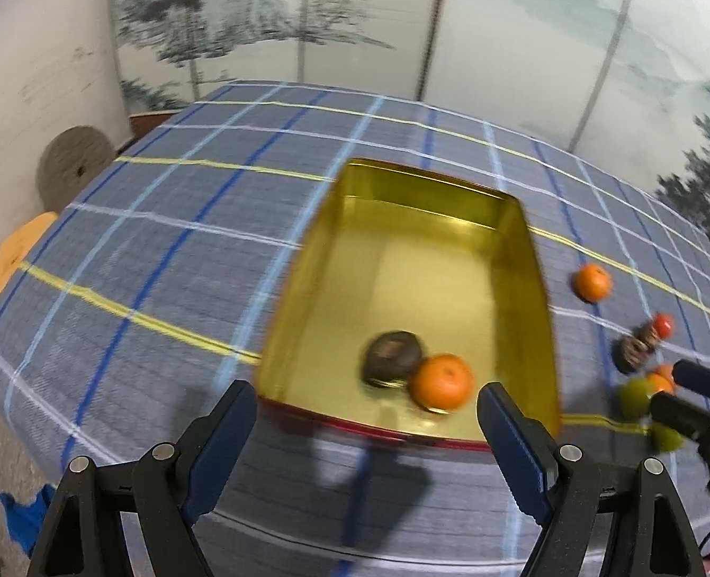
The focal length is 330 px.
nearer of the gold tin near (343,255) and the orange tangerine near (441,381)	The orange tangerine.
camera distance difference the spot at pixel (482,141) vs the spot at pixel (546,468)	41.1 cm.
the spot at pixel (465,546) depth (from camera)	14.4 cm.
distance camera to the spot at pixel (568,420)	19.6 cm.
